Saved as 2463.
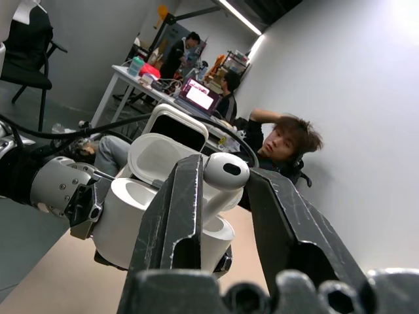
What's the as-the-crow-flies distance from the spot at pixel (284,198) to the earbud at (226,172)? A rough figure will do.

3 cm

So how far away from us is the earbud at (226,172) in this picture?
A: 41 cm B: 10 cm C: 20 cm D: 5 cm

B

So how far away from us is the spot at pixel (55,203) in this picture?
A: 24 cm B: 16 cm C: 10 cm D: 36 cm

A

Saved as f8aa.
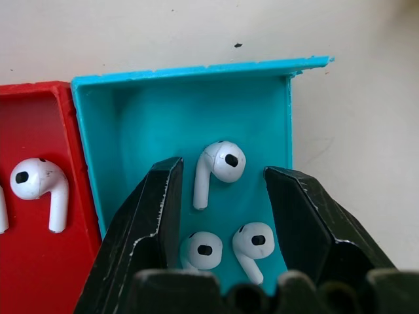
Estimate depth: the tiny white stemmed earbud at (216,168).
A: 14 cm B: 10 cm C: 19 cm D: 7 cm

B

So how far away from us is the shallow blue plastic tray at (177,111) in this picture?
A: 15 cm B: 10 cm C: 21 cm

B

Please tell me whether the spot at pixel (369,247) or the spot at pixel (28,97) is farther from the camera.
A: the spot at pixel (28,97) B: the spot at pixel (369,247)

A

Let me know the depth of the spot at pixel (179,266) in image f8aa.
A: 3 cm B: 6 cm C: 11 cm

C

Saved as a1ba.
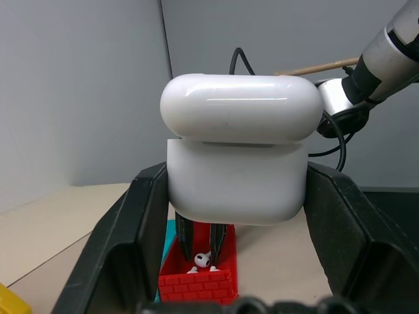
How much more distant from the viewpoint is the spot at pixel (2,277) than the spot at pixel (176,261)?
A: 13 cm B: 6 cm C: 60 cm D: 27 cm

B

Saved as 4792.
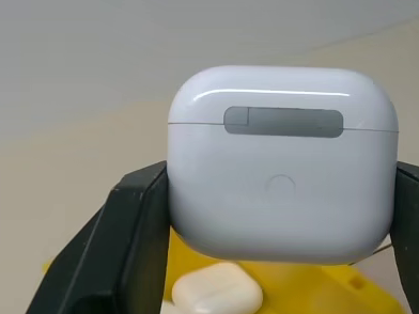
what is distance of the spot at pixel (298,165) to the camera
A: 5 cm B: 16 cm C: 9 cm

C

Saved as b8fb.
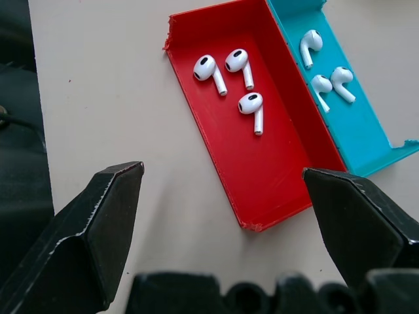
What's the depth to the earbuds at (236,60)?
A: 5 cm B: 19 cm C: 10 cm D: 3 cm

B

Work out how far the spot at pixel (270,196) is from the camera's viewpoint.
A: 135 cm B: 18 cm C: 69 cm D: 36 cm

B

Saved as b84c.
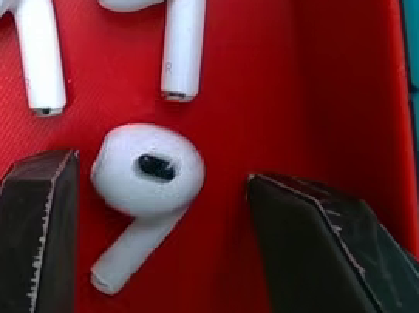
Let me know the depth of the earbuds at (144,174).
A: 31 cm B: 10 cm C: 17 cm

B

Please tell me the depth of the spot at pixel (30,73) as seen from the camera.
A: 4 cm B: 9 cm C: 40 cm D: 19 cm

B

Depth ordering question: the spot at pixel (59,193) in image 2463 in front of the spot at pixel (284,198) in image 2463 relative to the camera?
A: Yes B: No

B

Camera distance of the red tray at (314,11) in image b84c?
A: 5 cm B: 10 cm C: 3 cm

B

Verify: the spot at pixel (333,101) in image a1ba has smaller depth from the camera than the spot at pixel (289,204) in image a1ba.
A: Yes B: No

B

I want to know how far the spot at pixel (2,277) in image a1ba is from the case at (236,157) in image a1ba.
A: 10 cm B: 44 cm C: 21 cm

B

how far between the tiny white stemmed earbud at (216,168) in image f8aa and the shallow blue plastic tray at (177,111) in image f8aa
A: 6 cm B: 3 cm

B

